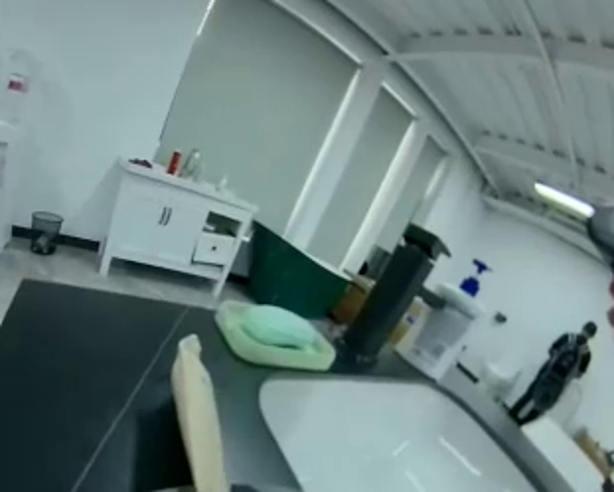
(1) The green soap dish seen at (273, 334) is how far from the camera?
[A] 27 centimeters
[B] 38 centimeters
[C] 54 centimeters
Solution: A
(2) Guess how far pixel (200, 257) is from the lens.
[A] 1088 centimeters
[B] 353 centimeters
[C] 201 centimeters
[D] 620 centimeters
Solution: C
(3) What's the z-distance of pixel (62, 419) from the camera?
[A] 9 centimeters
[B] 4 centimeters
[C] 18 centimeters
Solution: A
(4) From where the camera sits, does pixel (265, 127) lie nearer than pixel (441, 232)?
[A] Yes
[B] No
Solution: A
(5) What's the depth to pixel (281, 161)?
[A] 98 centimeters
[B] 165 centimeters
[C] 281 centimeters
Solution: C
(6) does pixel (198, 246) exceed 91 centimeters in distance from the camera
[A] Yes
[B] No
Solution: A
